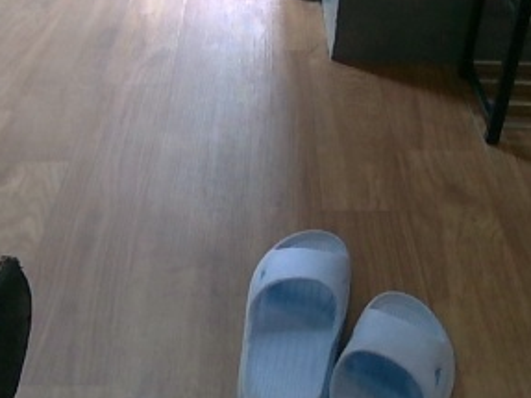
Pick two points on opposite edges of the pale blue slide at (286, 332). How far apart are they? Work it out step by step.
True size ≈ 8.7 cm
Endpoints: (245, 326), (339, 340)
Size in pixels = √((339 - 245)² + (340 - 326)²) = 95 px
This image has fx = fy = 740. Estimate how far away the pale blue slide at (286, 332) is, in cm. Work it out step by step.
Depth = focal length · true size / size in pixels = 740 · 8.7 / 95 = 67.8 cm
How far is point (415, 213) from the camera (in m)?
0.85
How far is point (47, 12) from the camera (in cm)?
137.9
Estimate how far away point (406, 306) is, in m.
0.69
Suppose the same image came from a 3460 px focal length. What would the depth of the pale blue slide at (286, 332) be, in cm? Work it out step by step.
Depth = focal length · true size / size in pixels = 3460 · 8.7 / 95 = 316.9 cm
